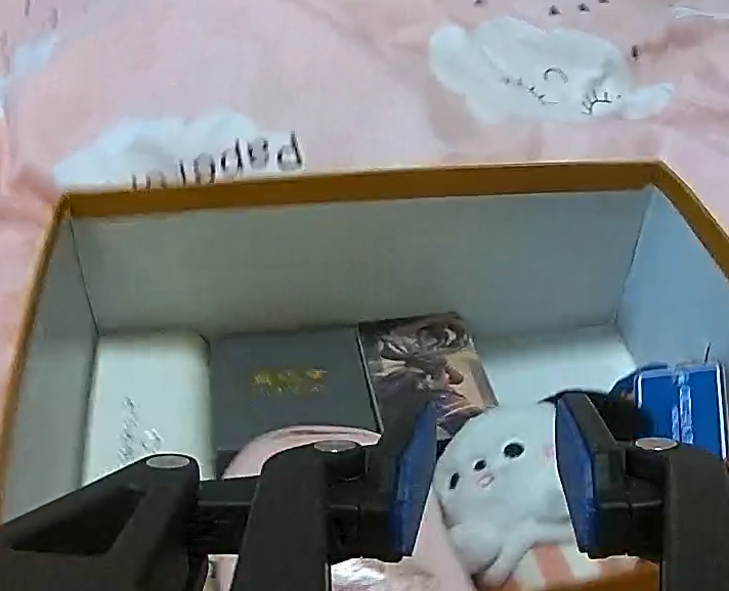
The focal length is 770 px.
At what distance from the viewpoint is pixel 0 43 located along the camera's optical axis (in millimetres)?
710

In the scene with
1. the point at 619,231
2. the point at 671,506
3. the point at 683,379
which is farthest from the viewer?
the point at 619,231

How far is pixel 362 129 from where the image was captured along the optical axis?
484 millimetres

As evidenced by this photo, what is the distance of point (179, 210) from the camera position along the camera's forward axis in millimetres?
343

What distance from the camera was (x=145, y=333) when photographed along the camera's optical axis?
38.3cm

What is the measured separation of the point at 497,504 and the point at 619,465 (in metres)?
0.179

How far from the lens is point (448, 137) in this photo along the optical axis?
48.3 centimetres

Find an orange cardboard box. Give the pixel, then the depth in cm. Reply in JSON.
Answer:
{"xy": [370, 182], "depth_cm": 34.9}

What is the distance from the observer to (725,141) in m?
0.511

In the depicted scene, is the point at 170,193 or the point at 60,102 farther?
the point at 60,102

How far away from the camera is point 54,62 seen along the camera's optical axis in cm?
53.2

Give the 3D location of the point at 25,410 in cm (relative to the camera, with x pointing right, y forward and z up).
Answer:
(-12.1, 25.1, -4.2)

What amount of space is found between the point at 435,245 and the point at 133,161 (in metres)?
0.220

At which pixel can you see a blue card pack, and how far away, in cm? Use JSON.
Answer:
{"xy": [686, 399], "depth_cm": 29.8}

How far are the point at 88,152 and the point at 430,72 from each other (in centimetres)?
27.6

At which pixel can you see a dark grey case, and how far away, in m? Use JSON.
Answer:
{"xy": [289, 375], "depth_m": 0.362}

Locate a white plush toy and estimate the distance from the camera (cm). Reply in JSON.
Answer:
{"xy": [507, 469], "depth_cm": 28.3}

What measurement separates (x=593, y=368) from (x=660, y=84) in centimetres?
36.8

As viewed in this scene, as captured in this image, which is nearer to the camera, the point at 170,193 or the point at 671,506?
the point at 671,506

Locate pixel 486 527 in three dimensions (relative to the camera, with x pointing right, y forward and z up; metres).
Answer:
(0.043, 0.275, -0.087)

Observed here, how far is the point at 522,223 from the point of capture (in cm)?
37.8
